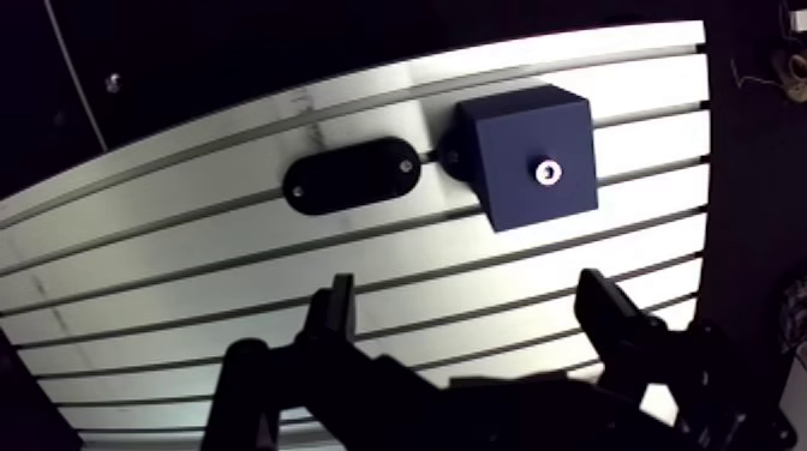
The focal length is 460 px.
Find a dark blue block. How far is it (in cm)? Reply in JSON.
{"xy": [525, 127], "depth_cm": 26.0}
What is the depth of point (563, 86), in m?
0.32
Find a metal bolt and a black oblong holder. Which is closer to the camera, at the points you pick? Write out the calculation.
Metal bolt: pixel (113, 80), depth ≈ 107.3 cm
Black oblong holder: pixel (348, 178), depth ≈ 33.4 cm
Compare the depths: 33.4 < 107.3
Closer to the camera: black oblong holder
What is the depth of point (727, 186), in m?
1.35
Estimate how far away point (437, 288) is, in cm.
38.9
